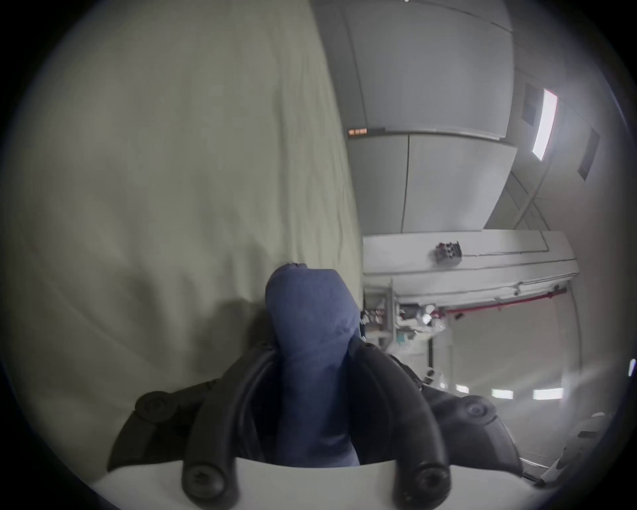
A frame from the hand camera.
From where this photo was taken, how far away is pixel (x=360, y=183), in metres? Estimated at 1.562 m.
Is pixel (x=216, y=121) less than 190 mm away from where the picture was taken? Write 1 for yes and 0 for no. 1
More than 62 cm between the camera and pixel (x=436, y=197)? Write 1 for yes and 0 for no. 1
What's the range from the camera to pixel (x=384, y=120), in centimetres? Estimated at 106.4 cm.
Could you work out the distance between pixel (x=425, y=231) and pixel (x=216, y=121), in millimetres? Approximately 2288 mm.
